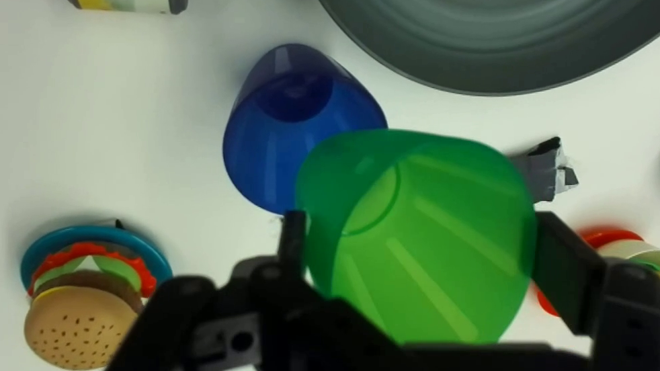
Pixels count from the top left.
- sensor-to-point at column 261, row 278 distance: 12 centimetres.
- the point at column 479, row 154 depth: 17 centimetres.
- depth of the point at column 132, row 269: 33 centimetres.
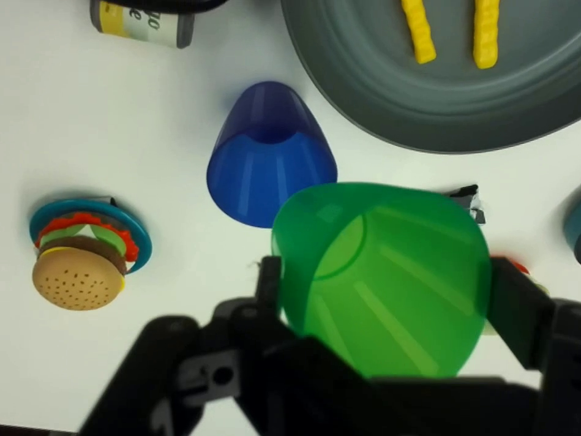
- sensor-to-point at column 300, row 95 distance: 32 centimetres.
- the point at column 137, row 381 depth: 9 centimetres.
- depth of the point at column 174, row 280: 46 centimetres.
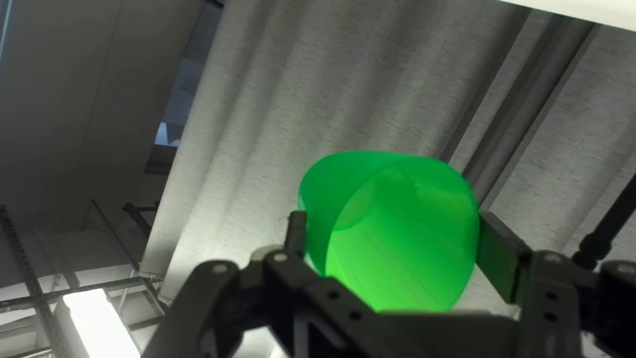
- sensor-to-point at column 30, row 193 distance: 267 centimetres.
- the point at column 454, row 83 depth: 110 centimetres.
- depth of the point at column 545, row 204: 94 centimetres.
